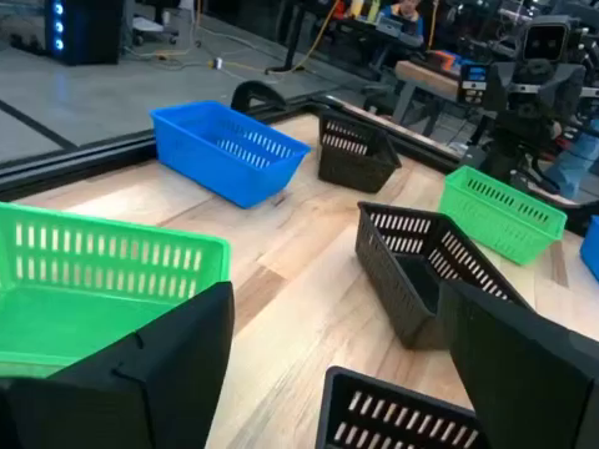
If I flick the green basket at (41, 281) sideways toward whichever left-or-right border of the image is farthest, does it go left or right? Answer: right
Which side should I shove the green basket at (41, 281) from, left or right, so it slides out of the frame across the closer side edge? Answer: right
